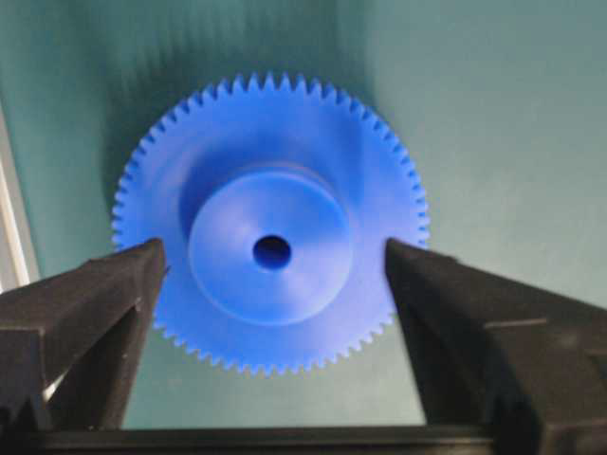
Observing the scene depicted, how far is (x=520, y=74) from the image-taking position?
191 millimetres

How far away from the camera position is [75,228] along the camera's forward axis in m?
0.206

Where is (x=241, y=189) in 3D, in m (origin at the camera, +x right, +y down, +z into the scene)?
(-0.015, -0.010, 0.177)

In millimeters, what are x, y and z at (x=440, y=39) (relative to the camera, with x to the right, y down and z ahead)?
(46, -57, 187)

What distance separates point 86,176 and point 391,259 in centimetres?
10.7

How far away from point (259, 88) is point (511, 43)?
0.080m

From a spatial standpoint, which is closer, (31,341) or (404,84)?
(31,341)

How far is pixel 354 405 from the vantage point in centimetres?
23.6

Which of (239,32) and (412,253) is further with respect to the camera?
(239,32)

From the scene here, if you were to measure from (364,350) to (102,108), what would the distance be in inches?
5.01

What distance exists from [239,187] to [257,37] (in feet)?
0.158

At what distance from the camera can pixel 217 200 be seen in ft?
0.585

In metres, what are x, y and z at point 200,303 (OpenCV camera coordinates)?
(-0.030, 0.027, 0.199)

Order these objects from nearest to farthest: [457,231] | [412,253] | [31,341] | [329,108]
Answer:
[31,341] → [412,253] → [329,108] → [457,231]

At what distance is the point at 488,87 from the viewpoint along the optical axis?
19.3 cm

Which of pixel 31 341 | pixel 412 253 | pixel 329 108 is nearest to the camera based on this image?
pixel 31 341

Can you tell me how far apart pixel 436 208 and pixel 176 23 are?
104 mm

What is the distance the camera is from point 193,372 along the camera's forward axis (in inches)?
9.04

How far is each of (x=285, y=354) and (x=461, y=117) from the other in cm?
9.9

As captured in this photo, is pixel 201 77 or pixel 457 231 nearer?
pixel 201 77

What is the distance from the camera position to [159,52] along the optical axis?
18.7 centimetres

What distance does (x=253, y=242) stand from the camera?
18.3 cm

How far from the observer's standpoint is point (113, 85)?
19.0 centimetres
